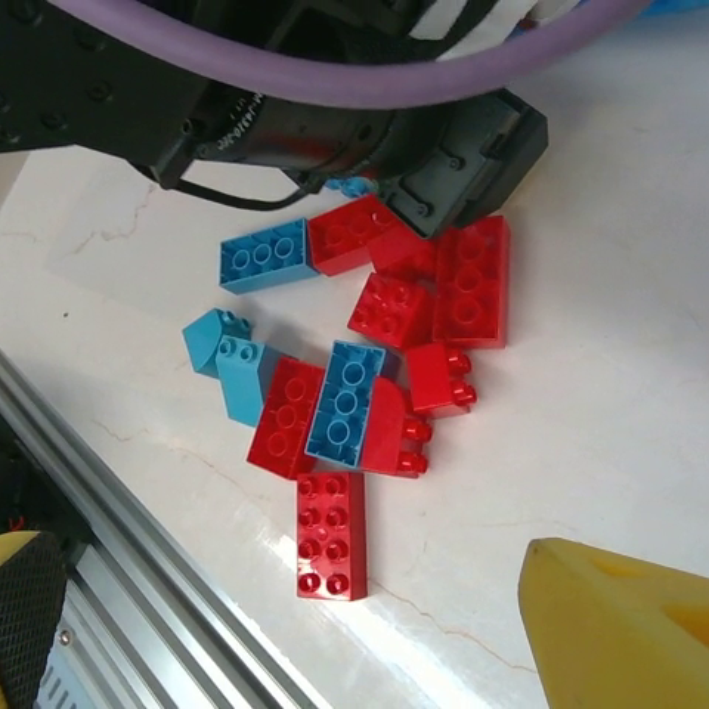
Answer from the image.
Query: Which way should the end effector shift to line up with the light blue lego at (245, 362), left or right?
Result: left
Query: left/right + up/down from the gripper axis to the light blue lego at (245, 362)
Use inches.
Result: left: 0.9 inches, then down: 3.1 inches
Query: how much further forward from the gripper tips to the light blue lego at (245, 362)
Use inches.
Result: 8.7 inches
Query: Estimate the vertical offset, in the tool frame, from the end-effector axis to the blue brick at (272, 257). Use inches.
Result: down: 1.4 inches
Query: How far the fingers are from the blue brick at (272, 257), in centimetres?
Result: 27.7 centimetres
